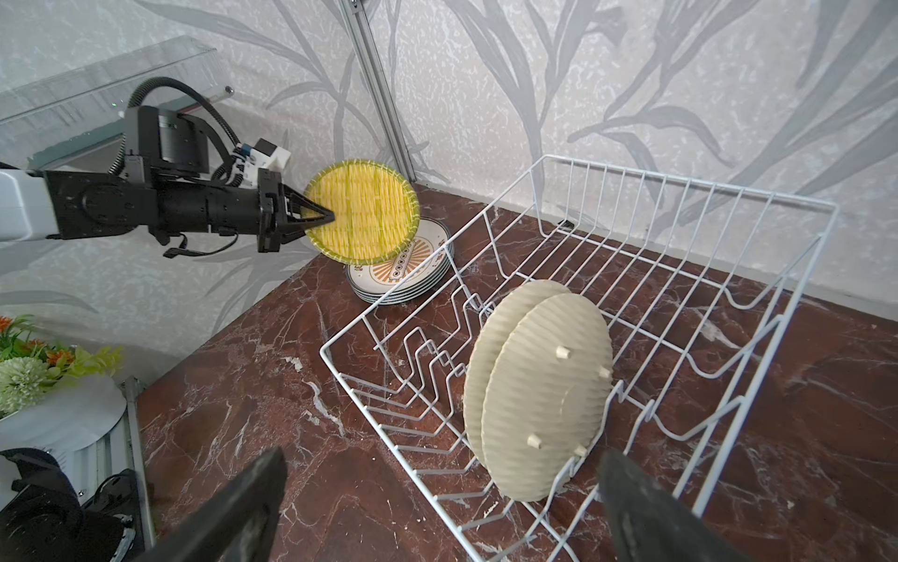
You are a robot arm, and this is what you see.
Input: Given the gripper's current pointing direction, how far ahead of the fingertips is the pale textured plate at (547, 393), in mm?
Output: Approx. 129 mm
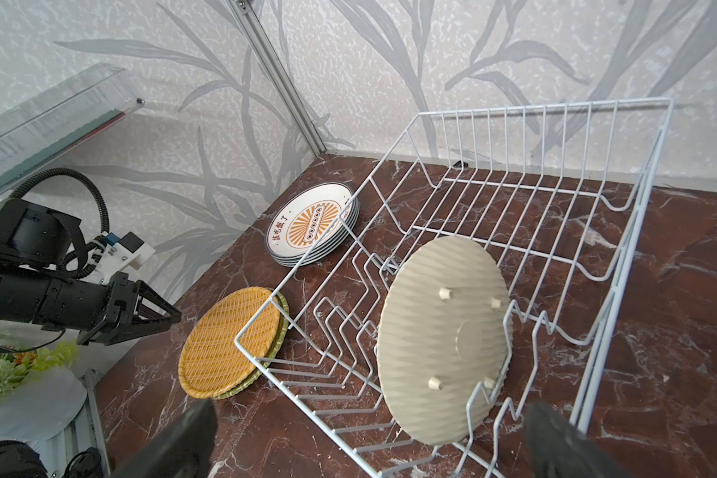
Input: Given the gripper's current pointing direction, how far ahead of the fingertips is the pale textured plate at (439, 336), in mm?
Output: Approx. 143 mm
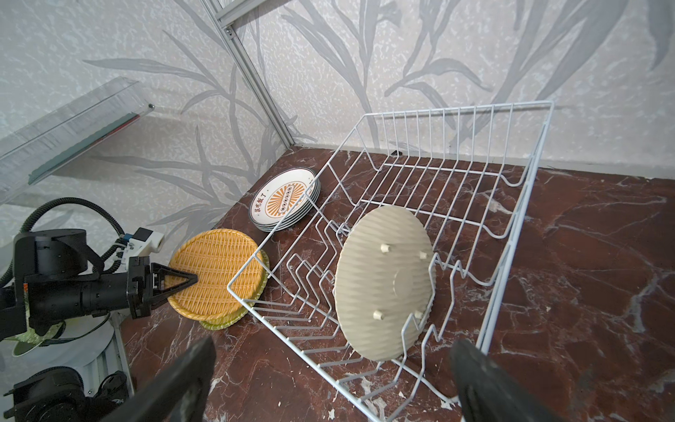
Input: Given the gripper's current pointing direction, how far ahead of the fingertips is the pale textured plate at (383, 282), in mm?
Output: Approx. 151 mm
